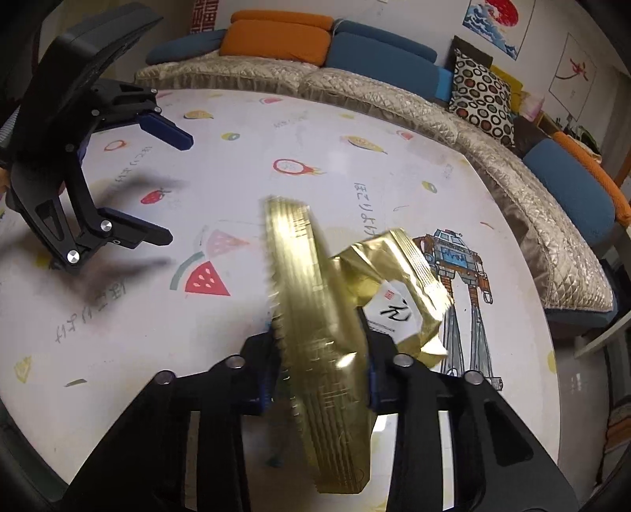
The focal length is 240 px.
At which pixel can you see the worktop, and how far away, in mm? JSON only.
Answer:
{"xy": [119, 335], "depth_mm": 115}

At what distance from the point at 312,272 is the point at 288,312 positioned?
1.6 centimetres

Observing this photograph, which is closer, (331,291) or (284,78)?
(331,291)

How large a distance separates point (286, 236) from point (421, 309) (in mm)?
78

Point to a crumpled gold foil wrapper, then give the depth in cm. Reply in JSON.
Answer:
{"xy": [327, 315], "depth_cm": 8.0}

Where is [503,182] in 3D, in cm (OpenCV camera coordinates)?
(62.0, -25.1, 60.9)

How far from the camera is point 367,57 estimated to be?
114.3 centimetres

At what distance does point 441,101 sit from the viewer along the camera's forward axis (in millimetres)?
1270

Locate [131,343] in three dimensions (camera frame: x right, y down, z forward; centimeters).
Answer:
(-12.2, 5.6, 11.6)

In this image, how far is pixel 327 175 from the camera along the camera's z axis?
26.9 centimetres

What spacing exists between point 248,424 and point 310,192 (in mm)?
210

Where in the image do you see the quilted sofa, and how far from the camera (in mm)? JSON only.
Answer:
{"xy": [513, 166], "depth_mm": 732}

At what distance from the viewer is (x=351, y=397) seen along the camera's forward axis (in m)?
0.070

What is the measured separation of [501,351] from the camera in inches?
6.57

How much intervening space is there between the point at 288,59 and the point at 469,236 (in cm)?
157.5

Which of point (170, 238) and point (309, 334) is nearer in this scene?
point (309, 334)

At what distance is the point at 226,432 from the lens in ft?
0.153

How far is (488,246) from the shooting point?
261mm

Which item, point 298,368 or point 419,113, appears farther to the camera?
point 419,113

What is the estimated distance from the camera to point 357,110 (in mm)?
903
